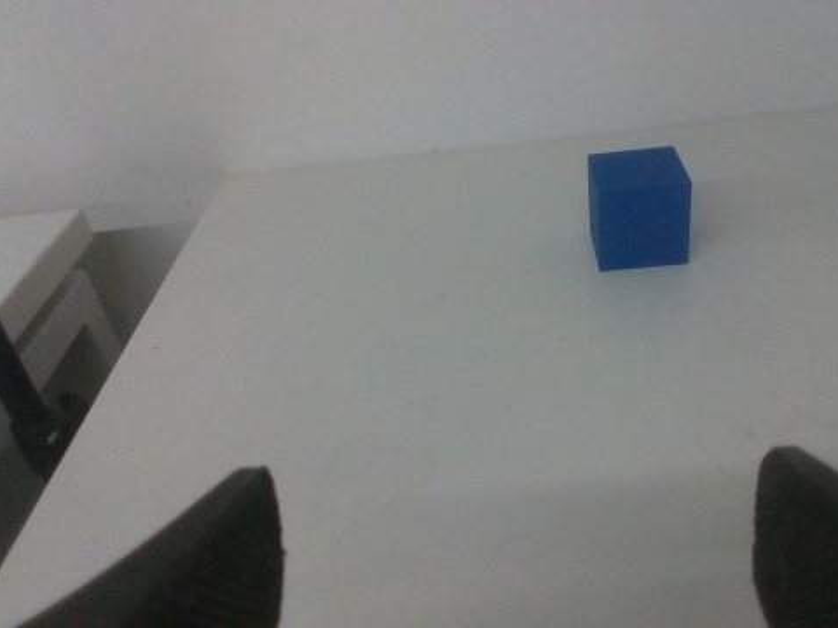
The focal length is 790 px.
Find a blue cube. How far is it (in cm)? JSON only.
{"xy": [639, 184], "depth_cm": 41.9}
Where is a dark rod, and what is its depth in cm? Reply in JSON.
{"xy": [34, 428], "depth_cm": 48.9}
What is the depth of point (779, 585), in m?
0.109
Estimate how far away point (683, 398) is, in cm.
35.3
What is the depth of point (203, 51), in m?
0.581
